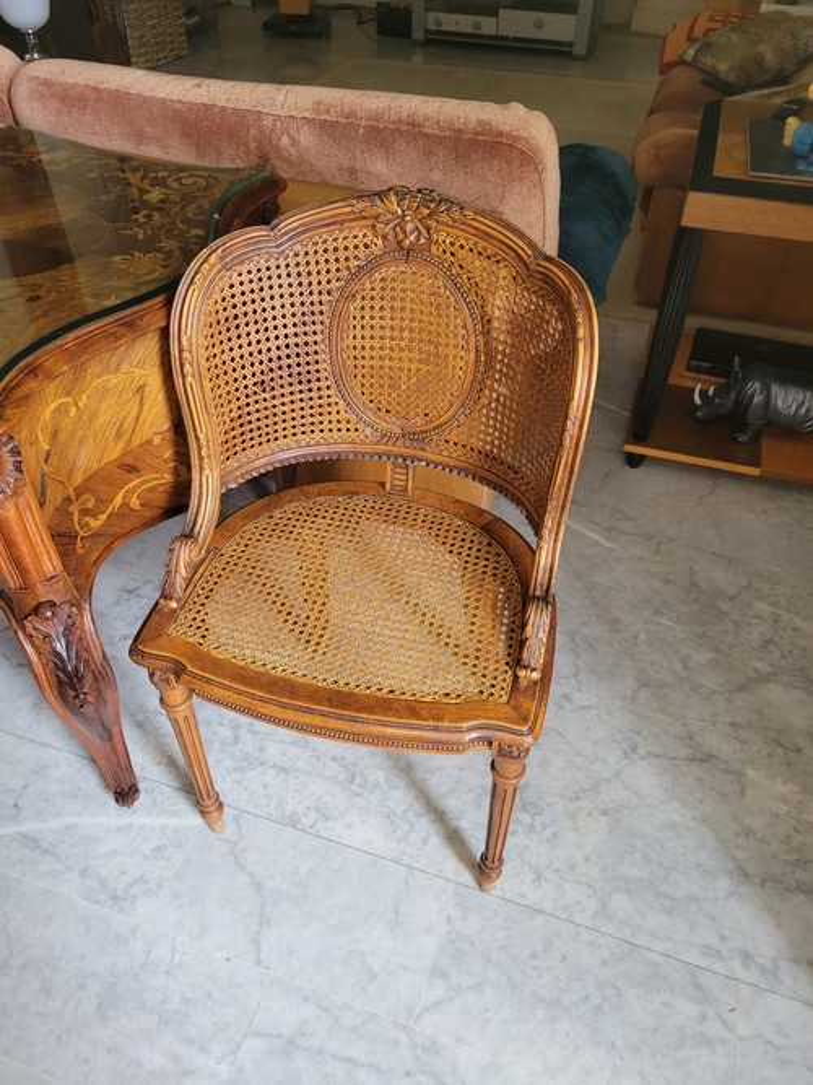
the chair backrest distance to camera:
5.2 feet
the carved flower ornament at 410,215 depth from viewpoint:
4.8 feet
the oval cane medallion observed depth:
5.1 feet
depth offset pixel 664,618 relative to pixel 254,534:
1.4 feet
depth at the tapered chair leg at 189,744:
5.2 feet
